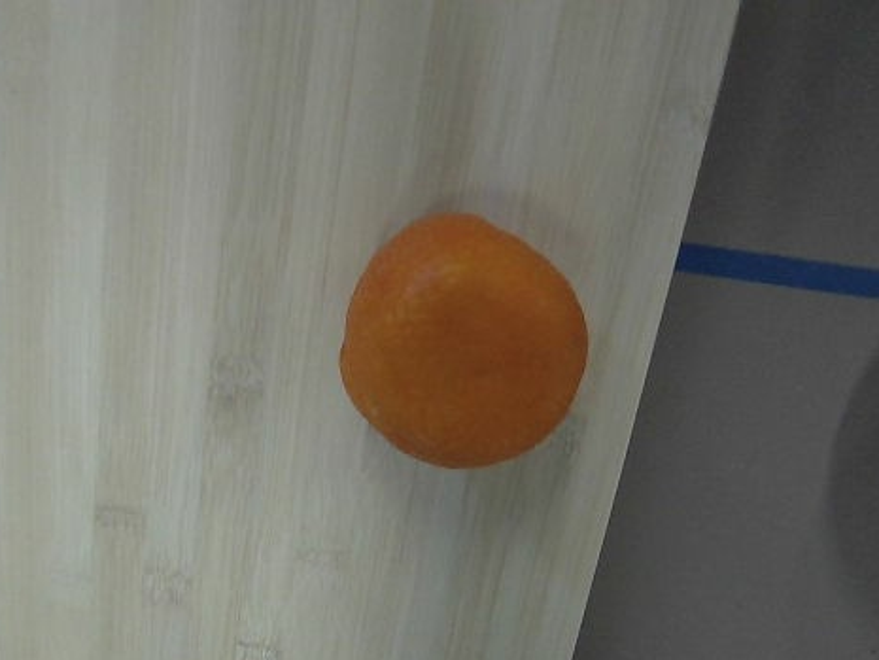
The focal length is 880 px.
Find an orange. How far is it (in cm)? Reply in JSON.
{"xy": [464, 343], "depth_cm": 23.6}
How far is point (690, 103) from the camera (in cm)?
27.3
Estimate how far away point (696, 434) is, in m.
0.321
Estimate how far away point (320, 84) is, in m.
0.271
